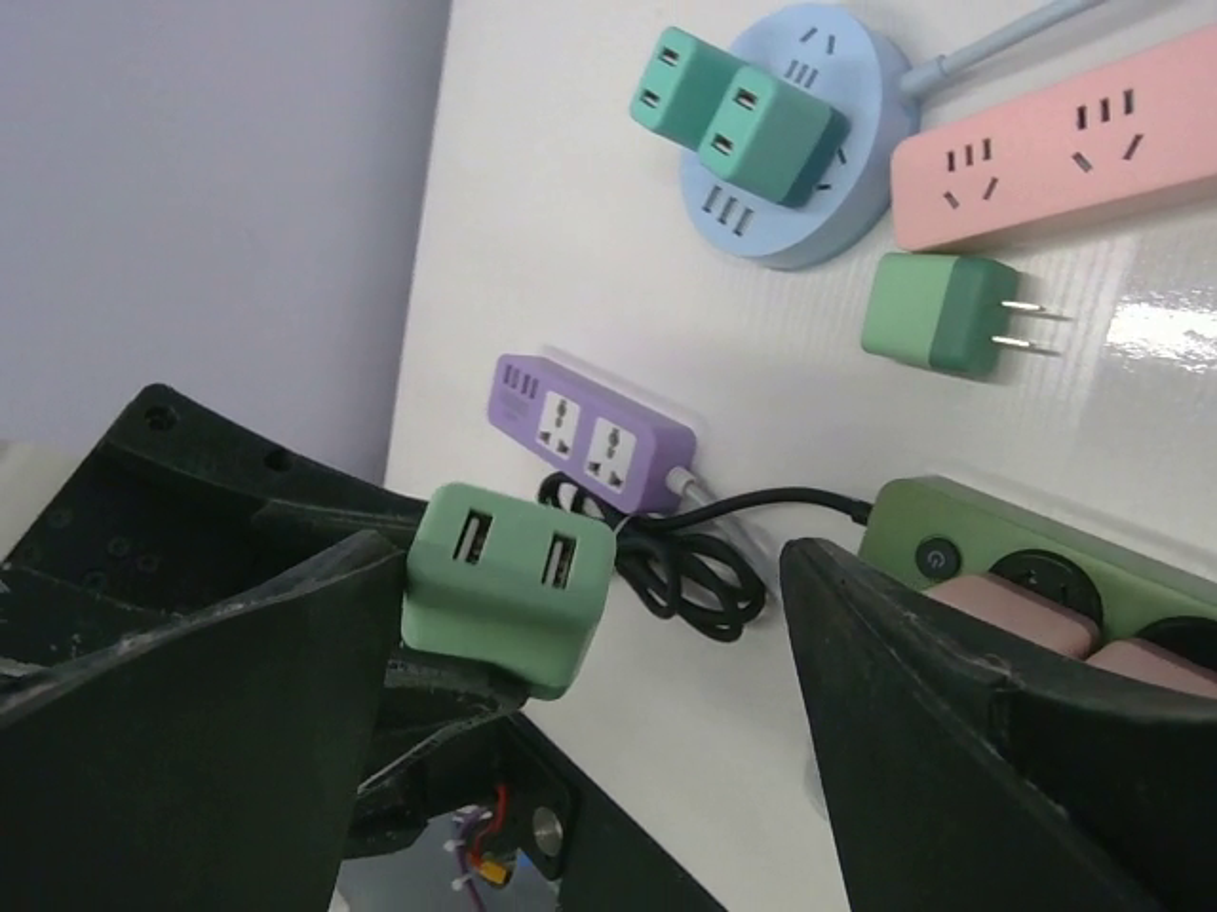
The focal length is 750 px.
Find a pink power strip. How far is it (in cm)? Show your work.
Pixel: (1117, 141)
Edge pixels: (1040, 91), (1089, 221)
Size in pixels = sqrt((1089 - 1040)^2 + (221 - 91)^2) = 139 px
Real size ≈ 4.6 cm
Distance from the camera = focal length * real size / size in pixels = 750 * 4.6 / 139 = 24.8 cm
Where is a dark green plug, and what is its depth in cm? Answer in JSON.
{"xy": [687, 76], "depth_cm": 30.5}
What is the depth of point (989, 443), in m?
0.28
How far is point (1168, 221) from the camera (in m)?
0.24
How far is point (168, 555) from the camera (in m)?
0.18
